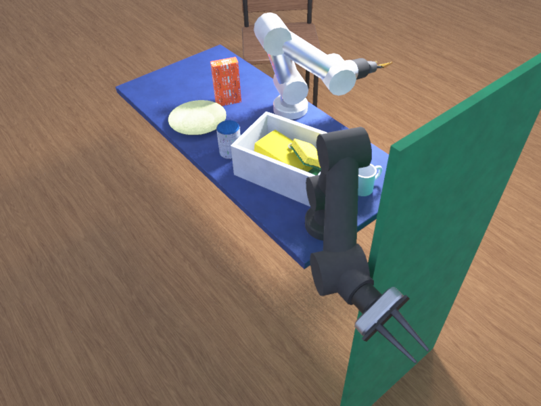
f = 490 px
need distance the spot at (496, 318) to the box at pixel (226, 81)
Answer in feet. No need to be exact.
5 feet.
What's the depth to the mug at pixel (368, 181) in feet? No need to be exact.
5 feet.
Need depth of the box at pixel (226, 81) from the camera. Answer in feet. No need to be exact.
6 feet.
Relative to the camera, is the spot at (496, 318) farther off than the can at pixel (227, 137)? (Y/N)
Y.
camera to the sponge at pixel (306, 153) distance pls
Answer in feet. No need to be exact.
5 feet.
Please tell me the depth of the spot at (491, 97) as seen from the camera. Answer in feet. No need to be exact.
3 feet.
How far off is the spot at (61, 330) from whoever took this picture in feet? No need to be exact.
7 feet.
